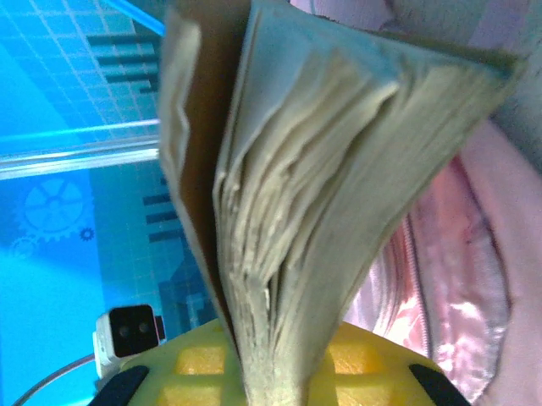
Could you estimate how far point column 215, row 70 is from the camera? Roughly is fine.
6 cm
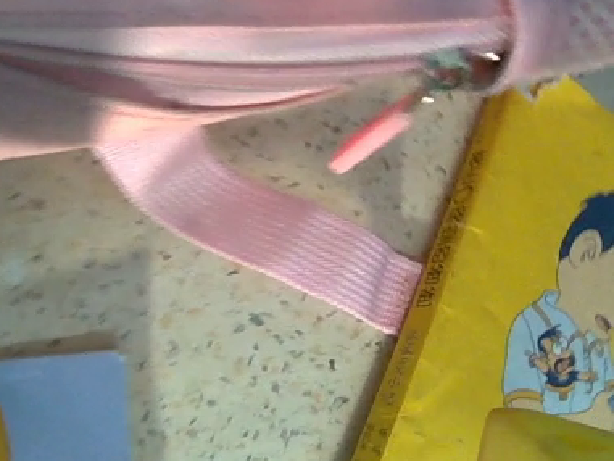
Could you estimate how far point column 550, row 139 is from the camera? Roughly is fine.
23 cm
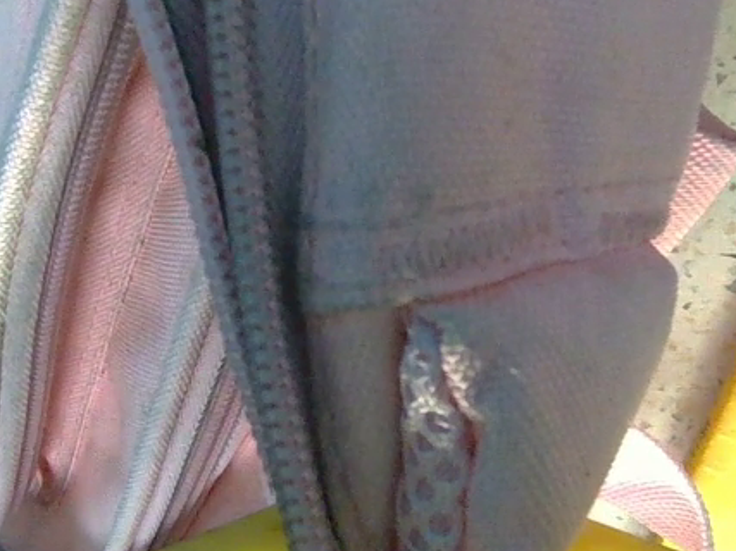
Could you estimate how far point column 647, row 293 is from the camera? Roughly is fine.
7 cm
